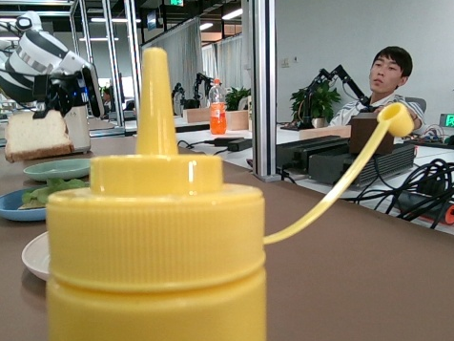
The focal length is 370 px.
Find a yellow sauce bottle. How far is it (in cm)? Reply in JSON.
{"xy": [155, 286], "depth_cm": 8.4}
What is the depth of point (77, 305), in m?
0.085
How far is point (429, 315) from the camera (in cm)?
31.3
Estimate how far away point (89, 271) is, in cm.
8.4
